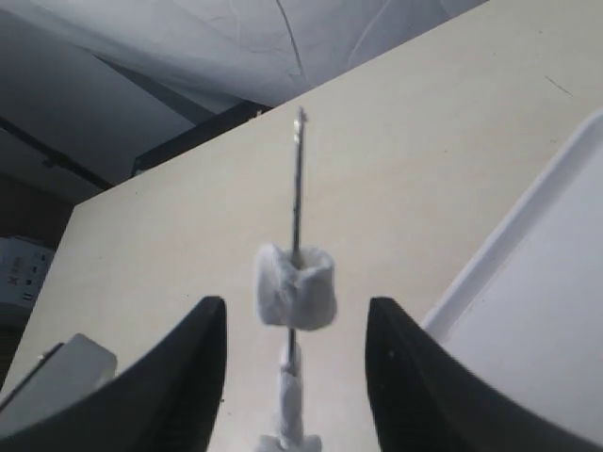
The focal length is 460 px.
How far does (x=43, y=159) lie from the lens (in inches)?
41.29

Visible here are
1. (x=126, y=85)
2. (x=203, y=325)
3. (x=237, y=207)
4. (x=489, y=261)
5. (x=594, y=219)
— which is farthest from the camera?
(x=126, y=85)

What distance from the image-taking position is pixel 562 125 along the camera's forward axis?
1.173 ft

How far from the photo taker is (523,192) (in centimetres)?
35.4

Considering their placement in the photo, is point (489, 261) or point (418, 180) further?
point (418, 180)

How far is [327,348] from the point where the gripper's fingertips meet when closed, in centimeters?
30.4

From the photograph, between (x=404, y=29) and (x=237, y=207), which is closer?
(x=237, y=207)

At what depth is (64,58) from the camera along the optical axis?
1127mm

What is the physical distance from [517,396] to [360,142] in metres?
0.288

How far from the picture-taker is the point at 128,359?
60.9 cm

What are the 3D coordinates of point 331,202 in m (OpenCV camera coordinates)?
(0.033, -0.003, 0.488)

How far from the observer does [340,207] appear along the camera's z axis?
0.475m

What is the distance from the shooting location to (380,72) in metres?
0.531

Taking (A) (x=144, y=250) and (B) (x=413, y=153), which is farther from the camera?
(A) (x=144, y=250)

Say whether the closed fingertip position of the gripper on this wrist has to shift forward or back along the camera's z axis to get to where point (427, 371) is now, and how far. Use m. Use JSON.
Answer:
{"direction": "back", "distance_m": 0.038}

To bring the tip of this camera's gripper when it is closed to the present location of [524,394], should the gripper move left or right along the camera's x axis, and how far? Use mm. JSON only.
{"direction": "right", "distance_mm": 140}

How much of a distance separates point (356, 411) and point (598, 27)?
36.0 centimetres

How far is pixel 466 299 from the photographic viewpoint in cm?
34.1

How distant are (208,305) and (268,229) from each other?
42.8cm

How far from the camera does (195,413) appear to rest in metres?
0.089

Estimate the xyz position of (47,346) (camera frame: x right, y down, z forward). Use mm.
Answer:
(-426, 237, 792)

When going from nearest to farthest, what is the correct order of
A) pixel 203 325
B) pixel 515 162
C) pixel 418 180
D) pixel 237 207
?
pixel 203 325, pixel 515 162, pixel 418 180, pixel 237 207

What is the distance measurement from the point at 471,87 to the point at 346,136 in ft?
0.465

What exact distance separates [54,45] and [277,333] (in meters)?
0.979

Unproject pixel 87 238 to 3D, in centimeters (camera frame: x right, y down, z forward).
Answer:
(-40.5, 6.2, 89.0)

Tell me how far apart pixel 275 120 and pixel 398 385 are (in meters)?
0.566

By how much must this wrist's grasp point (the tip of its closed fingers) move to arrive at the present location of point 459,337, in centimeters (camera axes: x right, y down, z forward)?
(11.5, 6.2, 21.4)
